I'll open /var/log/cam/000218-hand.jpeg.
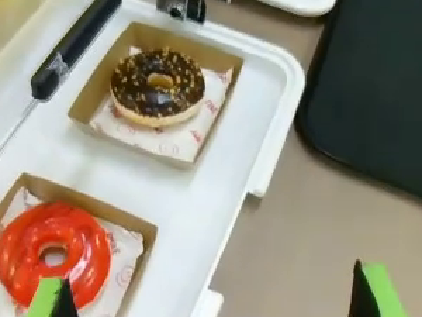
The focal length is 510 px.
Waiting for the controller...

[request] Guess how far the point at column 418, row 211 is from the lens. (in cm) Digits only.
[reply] 48.9
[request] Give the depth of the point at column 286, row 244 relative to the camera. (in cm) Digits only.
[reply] 45.3
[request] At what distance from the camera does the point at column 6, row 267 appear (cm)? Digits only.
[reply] 36.9
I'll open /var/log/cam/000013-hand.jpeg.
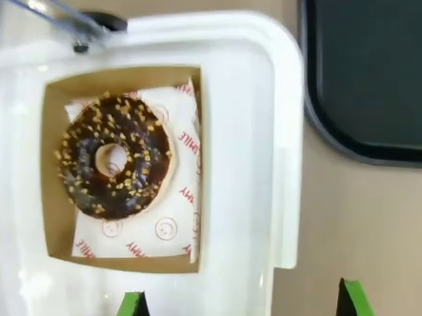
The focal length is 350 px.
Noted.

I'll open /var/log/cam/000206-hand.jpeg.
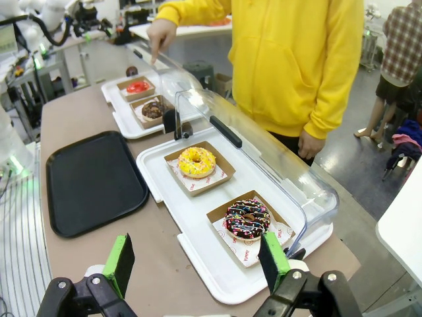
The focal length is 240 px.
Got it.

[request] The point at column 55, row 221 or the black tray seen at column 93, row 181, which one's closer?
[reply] point at column 55, row 221
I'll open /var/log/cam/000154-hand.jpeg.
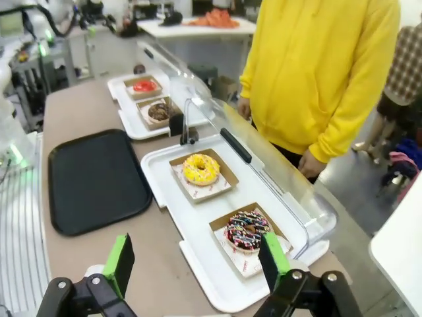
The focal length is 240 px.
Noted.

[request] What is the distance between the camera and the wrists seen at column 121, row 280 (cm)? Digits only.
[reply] 9.8
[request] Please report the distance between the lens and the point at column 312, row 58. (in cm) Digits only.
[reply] 55.4
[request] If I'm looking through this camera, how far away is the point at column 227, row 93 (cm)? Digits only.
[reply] 257.9
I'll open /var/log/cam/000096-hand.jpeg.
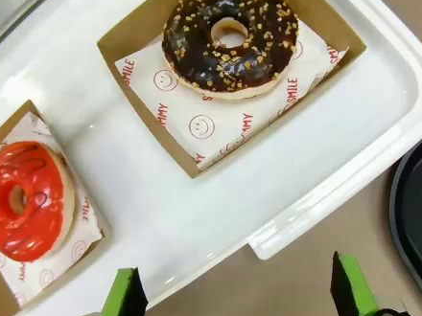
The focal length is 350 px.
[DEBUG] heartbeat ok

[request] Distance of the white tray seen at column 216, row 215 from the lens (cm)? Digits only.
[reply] 23.8
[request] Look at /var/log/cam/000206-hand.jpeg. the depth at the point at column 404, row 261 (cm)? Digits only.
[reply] 40.3
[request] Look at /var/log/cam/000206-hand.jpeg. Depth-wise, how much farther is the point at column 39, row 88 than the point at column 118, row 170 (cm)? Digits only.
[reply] 100.8
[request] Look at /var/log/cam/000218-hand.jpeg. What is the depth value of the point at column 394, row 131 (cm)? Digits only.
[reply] 53.7
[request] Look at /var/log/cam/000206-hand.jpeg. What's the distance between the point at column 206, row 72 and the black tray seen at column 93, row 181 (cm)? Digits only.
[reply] 199.5
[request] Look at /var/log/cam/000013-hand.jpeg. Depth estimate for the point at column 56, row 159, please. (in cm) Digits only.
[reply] 26.2
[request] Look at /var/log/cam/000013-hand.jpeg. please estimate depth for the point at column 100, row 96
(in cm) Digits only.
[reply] 27.0
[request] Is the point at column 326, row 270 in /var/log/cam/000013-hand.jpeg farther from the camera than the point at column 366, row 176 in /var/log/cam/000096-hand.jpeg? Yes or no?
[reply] Yes.
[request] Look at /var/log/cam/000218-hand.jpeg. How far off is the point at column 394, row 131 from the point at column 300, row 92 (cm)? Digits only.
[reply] 11.8
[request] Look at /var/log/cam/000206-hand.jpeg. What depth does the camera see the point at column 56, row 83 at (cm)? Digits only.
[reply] 205.8
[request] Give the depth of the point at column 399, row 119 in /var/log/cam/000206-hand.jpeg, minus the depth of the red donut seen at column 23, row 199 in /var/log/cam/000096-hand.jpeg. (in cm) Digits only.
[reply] 169.1
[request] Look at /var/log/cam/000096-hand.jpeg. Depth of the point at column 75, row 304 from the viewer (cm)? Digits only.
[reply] 24.9
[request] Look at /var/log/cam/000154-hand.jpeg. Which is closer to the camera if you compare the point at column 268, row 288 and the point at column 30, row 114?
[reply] point at column 268, row 288
